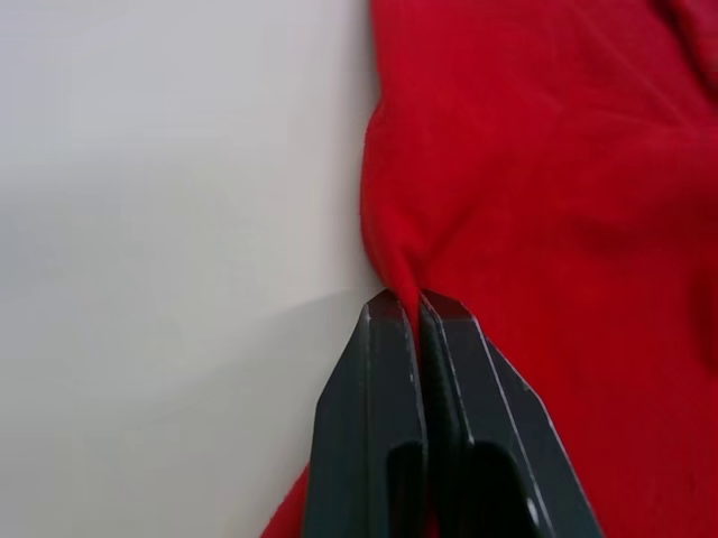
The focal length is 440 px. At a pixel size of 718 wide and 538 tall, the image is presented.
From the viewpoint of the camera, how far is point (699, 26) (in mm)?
174

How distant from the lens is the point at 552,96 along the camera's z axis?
140mm

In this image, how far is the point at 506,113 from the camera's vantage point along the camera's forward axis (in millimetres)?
129

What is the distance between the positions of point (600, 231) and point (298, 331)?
0.08m

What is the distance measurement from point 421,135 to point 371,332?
0.06 m

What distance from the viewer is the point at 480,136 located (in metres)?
0.12

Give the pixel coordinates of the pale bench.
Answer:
(168, 223)

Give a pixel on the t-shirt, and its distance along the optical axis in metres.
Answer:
(551, 192), 0.119 metres

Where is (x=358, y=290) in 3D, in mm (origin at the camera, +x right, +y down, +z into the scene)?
(0, 5, 106)

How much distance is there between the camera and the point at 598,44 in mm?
155

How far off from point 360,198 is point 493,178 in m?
0.04

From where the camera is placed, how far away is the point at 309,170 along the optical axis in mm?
114

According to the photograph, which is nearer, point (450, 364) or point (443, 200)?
point (450, 364)

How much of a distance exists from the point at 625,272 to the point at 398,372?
0.09 m

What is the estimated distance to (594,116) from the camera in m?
0.14

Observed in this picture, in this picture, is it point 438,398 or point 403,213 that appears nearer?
point 438,398

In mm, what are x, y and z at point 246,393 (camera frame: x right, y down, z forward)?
(-23, 26, 90)

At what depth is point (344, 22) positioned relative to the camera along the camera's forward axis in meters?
0.14
